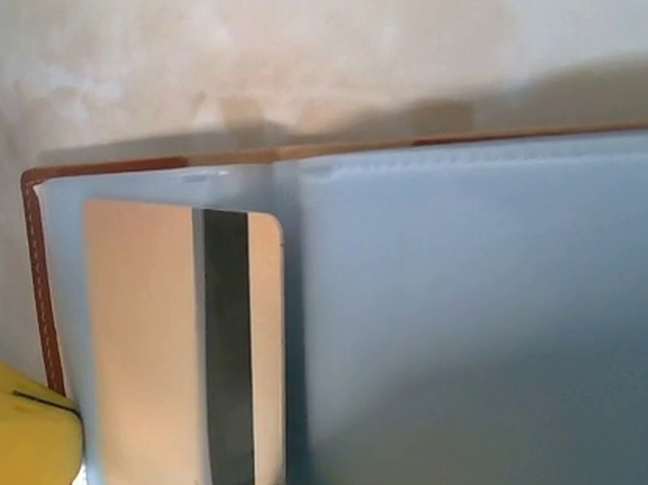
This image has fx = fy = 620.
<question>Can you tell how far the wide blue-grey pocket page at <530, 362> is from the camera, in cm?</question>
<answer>approximately 6.9 centimeters</answer>
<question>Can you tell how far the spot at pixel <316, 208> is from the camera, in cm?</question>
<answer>approximately 8.5 centimeters</answer>
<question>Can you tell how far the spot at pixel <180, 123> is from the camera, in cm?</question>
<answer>approximately 11.4 centimeters</answer>
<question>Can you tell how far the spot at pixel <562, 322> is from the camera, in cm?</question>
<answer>approximately 6.7 centimeters</answer>
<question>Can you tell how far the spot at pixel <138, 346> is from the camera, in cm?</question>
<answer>approximately 11.3 centimeters</answer>
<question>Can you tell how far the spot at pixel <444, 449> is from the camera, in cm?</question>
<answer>approximately 7.5 centimeters</answer>
